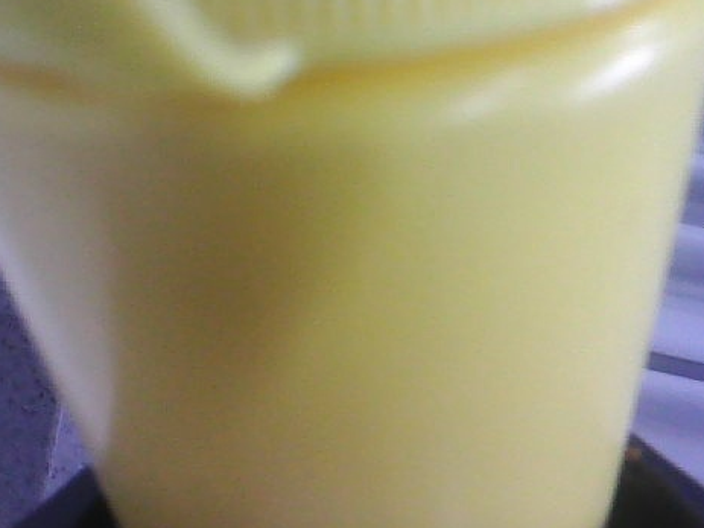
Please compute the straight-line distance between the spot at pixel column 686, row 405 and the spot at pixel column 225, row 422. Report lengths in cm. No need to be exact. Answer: ~85 cm.
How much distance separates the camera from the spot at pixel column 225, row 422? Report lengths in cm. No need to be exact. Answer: ~6 cm.
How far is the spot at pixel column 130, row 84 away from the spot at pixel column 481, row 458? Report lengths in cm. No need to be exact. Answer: ~4 cm.
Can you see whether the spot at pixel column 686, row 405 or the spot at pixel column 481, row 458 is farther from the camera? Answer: The spot at pixel column 686, row 405.
